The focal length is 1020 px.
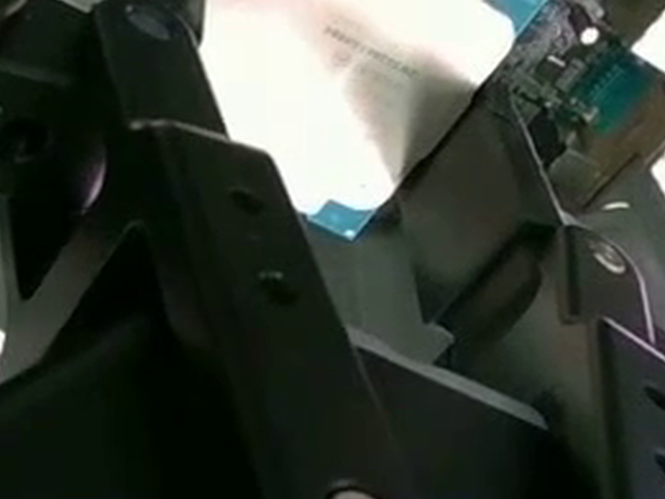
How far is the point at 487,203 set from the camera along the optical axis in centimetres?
13.8

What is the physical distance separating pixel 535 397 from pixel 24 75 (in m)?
0.062

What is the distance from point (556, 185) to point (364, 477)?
265 mm

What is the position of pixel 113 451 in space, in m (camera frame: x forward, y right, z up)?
(0.071, -0.015, -0.014)

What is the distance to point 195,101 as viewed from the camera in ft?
0.337

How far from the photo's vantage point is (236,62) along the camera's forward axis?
0.142 m

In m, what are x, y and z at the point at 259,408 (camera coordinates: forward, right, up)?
(0.071, -0.005, -0.011)

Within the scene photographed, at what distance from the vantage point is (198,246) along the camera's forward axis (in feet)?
0.268

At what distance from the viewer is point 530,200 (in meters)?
0.133

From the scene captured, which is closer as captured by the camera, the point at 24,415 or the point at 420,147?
the point at 24,415

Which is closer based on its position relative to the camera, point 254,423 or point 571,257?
point 254,423

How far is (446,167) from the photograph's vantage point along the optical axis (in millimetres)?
150

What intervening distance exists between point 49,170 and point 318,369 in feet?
0.149

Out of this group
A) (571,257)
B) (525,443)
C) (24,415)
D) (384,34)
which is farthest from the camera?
(384,34)

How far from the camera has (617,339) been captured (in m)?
0.105

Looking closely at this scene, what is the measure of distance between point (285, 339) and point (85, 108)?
0.041 metres

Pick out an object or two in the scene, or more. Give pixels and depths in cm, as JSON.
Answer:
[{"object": "cpu", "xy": [349, 52], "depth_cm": 14.4}]

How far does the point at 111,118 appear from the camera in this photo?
9.8 centimetres
